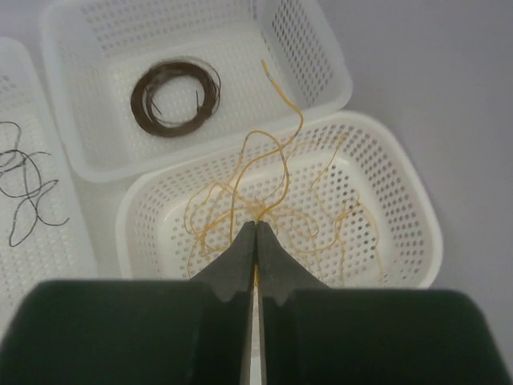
Poking the neat dark brown coil near [163, 72] so it moves toward the image's vertical centre line: right or left side?
Answer:
Left.
Someone directly behind the camera, looking where it looks, wants to face the neat dark brown coil near [163, 72]. Should they turn left or right?
Answer:
Left.
For someone behind the camera facing the same way, is the basket near [100, 44] on their right-hand side?
Answer:
No.
